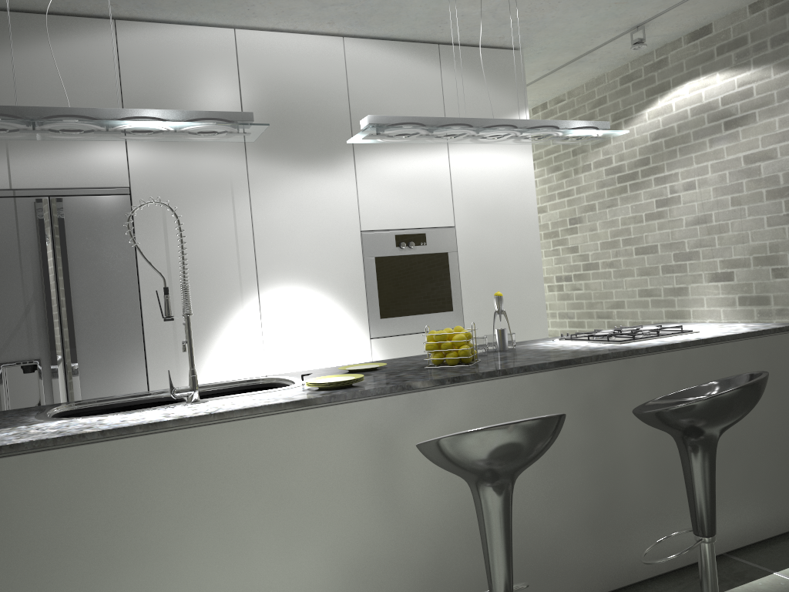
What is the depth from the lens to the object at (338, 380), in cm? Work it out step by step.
Edge pixels: (305, 383), (363, 378)
Actual span parallel to the image plane: about 21.4 cm
Apparent span = sqrt((363 - 305)^2 + (383 - 378)^2) = 58 px
Focal length: about 680 px
Distance = focal length * actual span / apparent span = 680 * 21.4 / 58 = 250.9 cm
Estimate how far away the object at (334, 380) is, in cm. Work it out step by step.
Edge pixels: (306, 384), (363, 377)
Actual span parallel to the image plane: about 21.5 cm
Apparent span = sqrt((363 - 306)^2 + (384 - 377)^2) = 57 px
Distance = focal length * actual span / apparent span = 680 * 21.5 / 57 = 256.5 cm
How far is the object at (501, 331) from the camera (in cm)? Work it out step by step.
Edge pixels: (497, 291), (506, 349)
Actual span parallel to the image plane: about 28.6 cm
Apparent span = sqrt((506 - 497)^2 + (349 - 291)^2) = 59 px
Distance = focal length * actual span / apparent span = 680 * 28.6 / 59 = 329.6 cm
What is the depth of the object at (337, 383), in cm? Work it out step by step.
Edge pixels: (305, 385), (363, 380)
Actual span parallel to the image plane: about 21.3 cm
Apparent span = sqrt((363 - 305)^2 + (385 - 380)^2) = 58 px
Distance = focal length * actual span / apparent span = 680 * 21.3 / 58 = 249.7 cm
